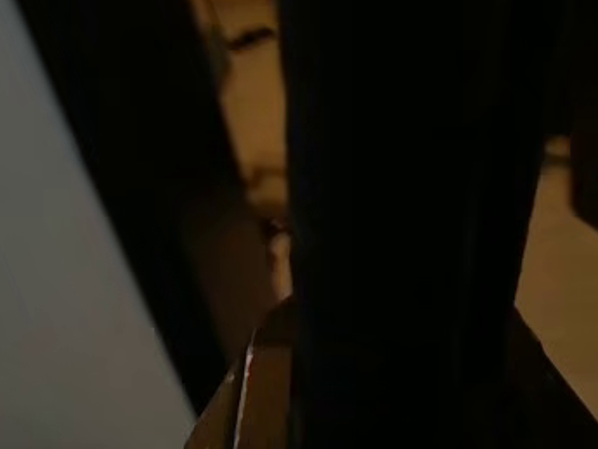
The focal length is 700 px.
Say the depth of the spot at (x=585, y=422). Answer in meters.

0.074 meters

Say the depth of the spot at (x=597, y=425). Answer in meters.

0.074 meters

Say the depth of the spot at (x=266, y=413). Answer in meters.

0.073 meters

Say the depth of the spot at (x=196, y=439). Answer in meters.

0.075 meters

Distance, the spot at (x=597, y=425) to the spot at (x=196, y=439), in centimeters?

4.2 centimeters

